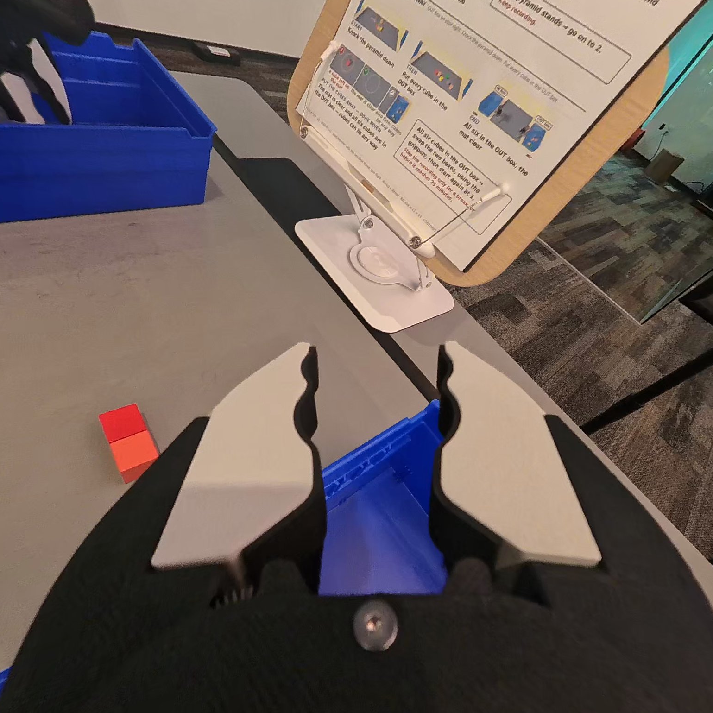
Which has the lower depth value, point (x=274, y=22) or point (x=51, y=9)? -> Out of point (x=274, y=22) and point (x=51, y=9), closest to the camera is point (x=51, y=9).
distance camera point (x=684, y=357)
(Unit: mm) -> Judging by eye, point (x=684, y=357) is 2200 millimeters from the camera.
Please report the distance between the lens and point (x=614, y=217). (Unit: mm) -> Measured from the camera, point (x=614, y=217) is 3445 millimeters away.
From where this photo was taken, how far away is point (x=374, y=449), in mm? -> Seen from the camera, point (x=374, y=449) lies at a depth of 267 millimeters.
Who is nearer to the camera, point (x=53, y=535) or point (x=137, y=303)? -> Comparing how far point (x=53, y=535) and point (x=137, y=303) are from the camera, the nearer is point (x=53, y=535).
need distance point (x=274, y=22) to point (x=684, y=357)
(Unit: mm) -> Between point (x=274, y=22) and point (x=684, y=357), the distance is 3628 millimeters.
